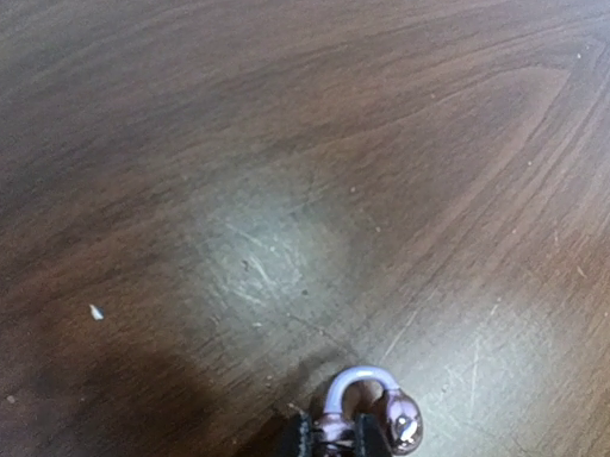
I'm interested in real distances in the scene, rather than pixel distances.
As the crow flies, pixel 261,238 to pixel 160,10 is 3.8 inches.
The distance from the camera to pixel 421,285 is 5.0 inches.
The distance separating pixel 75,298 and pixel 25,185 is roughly 1.6 inches.
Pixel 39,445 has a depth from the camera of 3.4 inches.
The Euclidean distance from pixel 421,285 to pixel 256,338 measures 2.2 inches.
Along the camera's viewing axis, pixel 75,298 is 4.0 inches out.
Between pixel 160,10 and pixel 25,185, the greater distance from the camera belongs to pixel 160,10.
